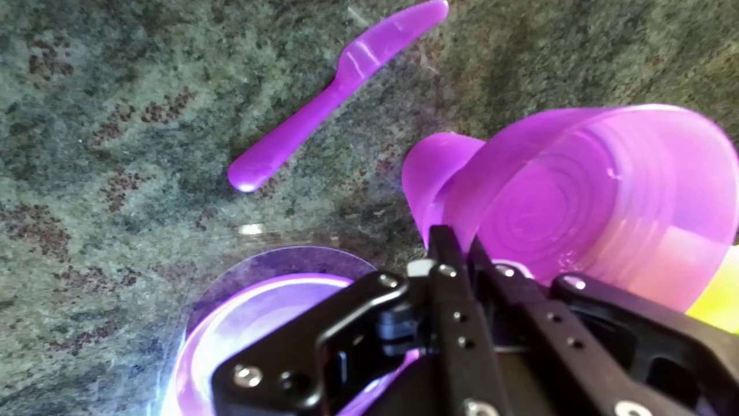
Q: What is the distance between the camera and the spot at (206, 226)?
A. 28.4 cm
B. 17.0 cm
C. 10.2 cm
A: A.
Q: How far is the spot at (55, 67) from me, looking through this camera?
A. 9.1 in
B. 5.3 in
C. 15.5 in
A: A.
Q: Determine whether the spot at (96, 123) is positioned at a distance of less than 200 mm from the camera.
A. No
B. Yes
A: A.
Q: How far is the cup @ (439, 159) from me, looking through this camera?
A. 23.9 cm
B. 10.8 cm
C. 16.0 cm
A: A.
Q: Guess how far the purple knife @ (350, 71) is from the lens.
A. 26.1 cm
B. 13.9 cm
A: A.
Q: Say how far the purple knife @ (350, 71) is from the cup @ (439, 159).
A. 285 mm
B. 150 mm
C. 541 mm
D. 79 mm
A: D.
